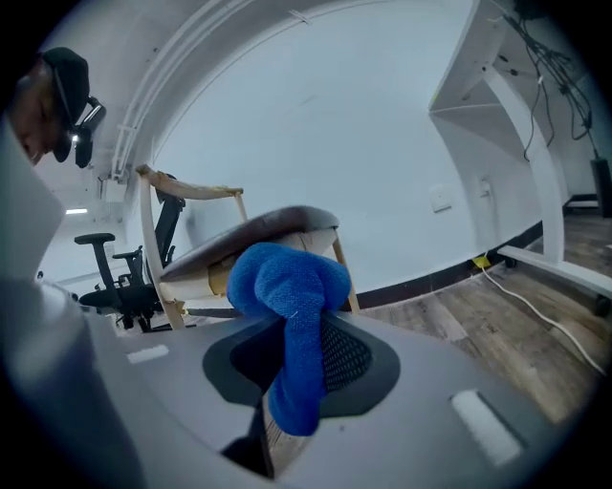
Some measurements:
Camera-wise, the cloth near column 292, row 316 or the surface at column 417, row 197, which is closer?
the cloth near column 292, row 316
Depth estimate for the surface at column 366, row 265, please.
about 59.8 cm
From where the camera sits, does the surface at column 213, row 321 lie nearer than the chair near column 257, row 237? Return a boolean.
false
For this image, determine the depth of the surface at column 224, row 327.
about 6.3 cm
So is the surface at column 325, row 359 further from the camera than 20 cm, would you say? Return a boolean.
false
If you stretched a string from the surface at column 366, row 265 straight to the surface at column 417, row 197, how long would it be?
about 35.8 cm
